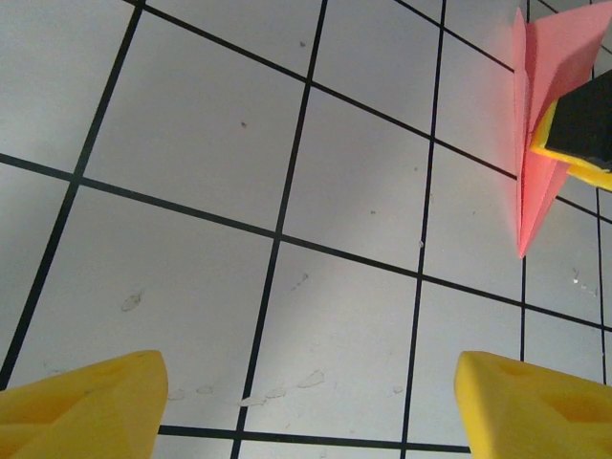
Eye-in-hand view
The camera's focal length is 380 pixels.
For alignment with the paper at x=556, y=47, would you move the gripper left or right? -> right
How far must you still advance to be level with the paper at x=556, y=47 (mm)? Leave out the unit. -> 264
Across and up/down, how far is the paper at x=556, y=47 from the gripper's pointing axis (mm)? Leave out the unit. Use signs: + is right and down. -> (197, -71)
